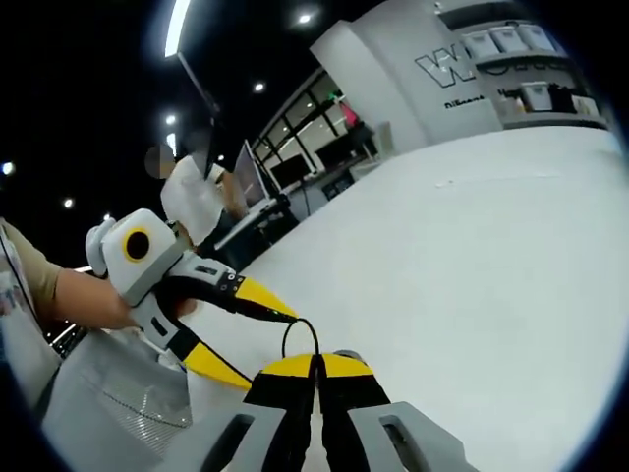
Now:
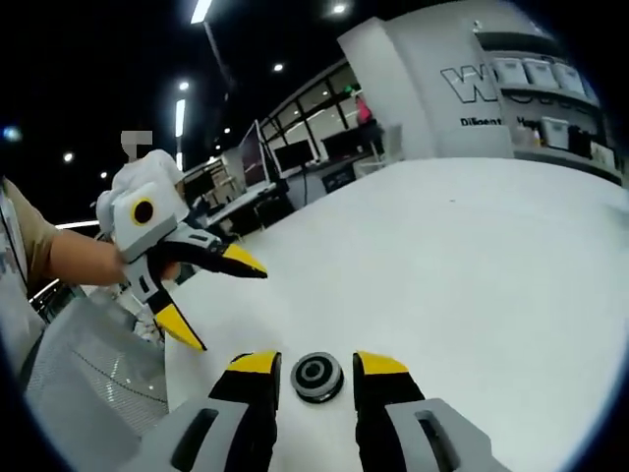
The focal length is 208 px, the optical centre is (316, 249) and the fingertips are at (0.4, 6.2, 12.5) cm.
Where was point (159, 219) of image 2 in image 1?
[158, 252]
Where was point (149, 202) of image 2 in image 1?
[143, 232]
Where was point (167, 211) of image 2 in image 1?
[166, 241]
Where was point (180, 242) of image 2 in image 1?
[186, 277]
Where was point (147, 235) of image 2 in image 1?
[148, 272]
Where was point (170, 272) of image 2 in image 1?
[185, 308]
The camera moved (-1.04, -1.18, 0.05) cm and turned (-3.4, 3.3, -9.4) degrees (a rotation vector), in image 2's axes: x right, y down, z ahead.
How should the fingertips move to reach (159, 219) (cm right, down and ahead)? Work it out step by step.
Same point in image 1: (158, 252)
Lens distortion: too large to triangulate
Depth: about 17.1 cm
Right of the camera: about -16.5 cm
Down from the camera: about -3.1 cm
Offset = (right, down, depth) - fingertips = (-16.5, -3.1, 17.1) - (0.4, 6.2, 12.5) = (-16.9, -9.3, 4.6) cm
Would closing now pinch that exact spot? no
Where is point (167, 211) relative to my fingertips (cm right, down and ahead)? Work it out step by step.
Same point in image 1: (166, 241)
Lens distortion: too large to triangulate
Depth: about 18.0 cm
Right of the camera: about -16.1 cm
Down from the camera: about -4.1 cm
Offset = (right, down, depth) - fingertips = (-16.1, -4.1, 18.0) - (0.4, 6.2, 12.5) = (-16.5, -10.3, 5.5) cm
Would closing now pinch that exact spot? no
